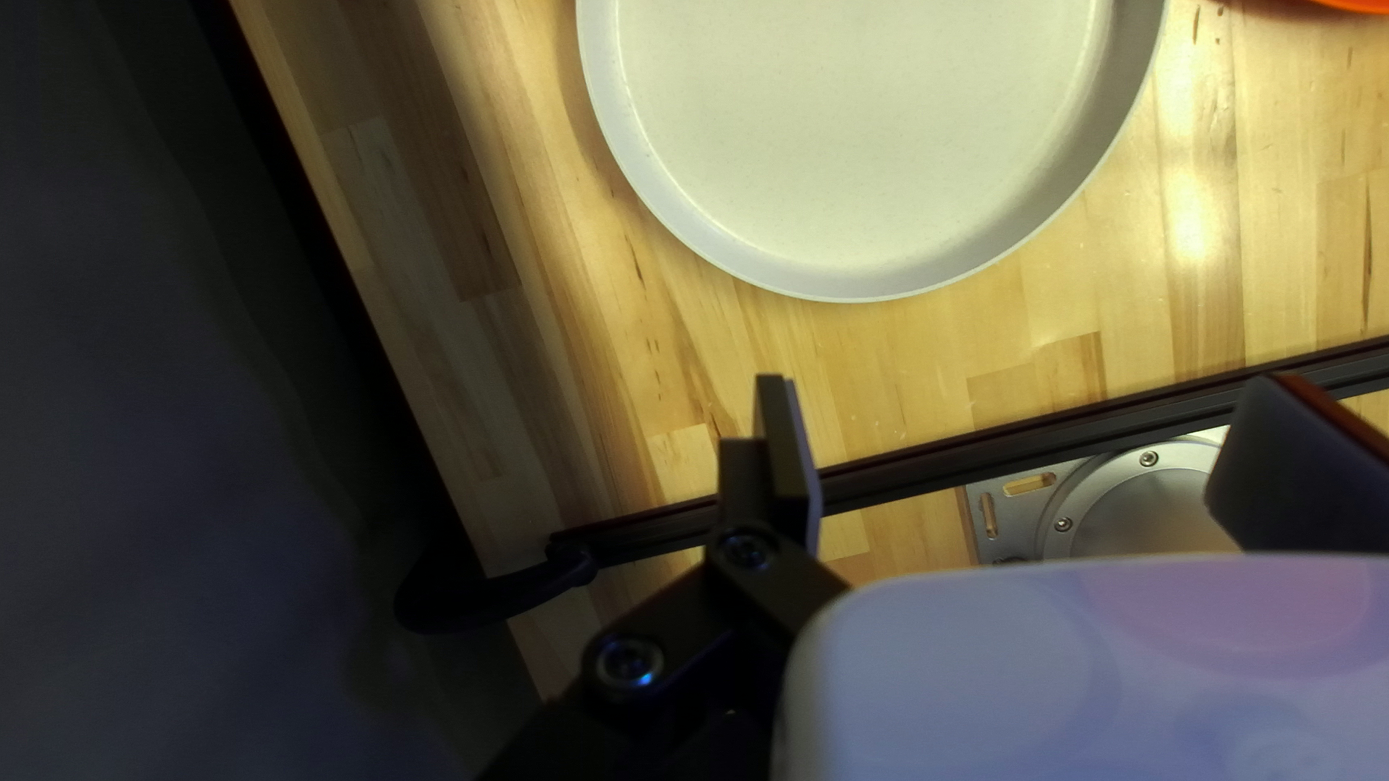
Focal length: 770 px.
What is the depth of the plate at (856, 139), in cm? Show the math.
Physical span ≈ 22.4 cm
Edges: (612, 150), (1107, 150)
Span in pixels = 1107 - 612 = 495 px
Distance = focal length · physical span / span in pixels = 770 · 22.4 / 495 = 34.8 cm
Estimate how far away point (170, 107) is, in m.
0.43
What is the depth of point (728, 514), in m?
0.12
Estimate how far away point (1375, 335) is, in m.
0.39
